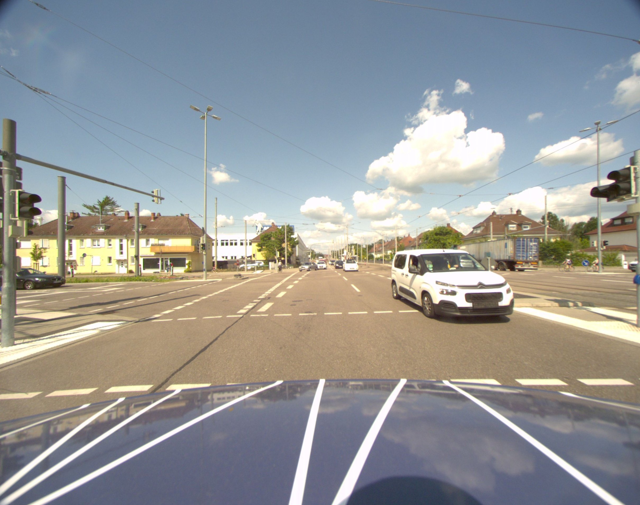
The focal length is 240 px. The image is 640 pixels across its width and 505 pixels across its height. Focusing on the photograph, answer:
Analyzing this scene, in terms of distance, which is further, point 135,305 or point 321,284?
point 321,284

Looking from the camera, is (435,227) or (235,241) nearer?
(435,227)

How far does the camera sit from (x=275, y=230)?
55.4 m

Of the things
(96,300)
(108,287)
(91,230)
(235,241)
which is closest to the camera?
(96,300)

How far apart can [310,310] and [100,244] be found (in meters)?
48.6

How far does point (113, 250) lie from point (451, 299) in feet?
166

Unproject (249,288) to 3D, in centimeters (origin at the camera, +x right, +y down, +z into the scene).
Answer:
(-426, 221, 1456)

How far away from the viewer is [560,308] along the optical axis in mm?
6467

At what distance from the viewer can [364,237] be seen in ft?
138

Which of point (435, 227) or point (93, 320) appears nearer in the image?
point (93, 320)

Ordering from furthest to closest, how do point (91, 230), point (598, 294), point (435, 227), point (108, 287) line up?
point (435, 227) → point (91, 230) → point (108, 287) → point (598, 294)

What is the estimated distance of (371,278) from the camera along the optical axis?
1864 centimetres

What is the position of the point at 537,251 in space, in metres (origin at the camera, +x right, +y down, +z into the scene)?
(22.53, -0.04, 24.54)

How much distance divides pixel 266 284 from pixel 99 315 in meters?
8.96

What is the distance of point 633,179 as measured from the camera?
14.7 feet

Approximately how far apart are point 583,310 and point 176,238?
1823 inches

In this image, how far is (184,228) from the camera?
41754mm

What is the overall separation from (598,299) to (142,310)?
1677 cm

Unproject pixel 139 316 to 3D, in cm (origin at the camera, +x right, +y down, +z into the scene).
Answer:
(-616, 219, 826)

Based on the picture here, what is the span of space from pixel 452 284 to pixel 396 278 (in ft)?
7.90

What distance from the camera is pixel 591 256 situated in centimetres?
3604

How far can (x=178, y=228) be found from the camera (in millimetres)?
41954

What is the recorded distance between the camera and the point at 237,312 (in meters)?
7.94
